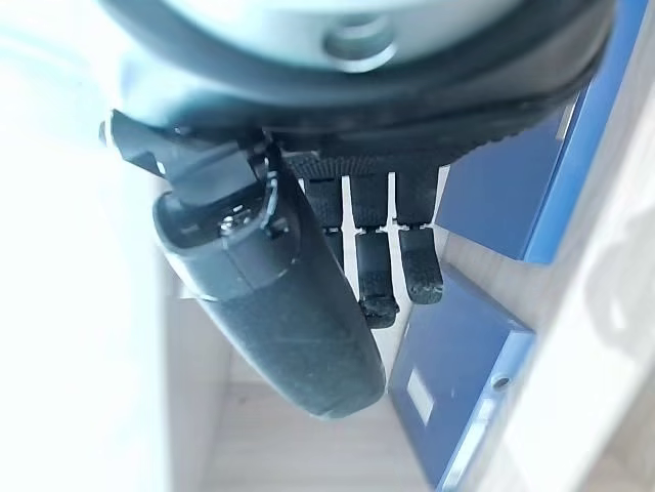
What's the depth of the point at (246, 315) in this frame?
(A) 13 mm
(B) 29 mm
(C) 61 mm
(C)
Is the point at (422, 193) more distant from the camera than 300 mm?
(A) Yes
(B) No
(B)
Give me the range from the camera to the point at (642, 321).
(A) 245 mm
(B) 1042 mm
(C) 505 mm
(A)
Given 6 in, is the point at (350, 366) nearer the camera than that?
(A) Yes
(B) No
(A)
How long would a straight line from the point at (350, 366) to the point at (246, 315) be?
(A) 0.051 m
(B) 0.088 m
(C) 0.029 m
(C)
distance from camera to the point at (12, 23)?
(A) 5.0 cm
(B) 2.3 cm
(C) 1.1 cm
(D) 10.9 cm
(D)
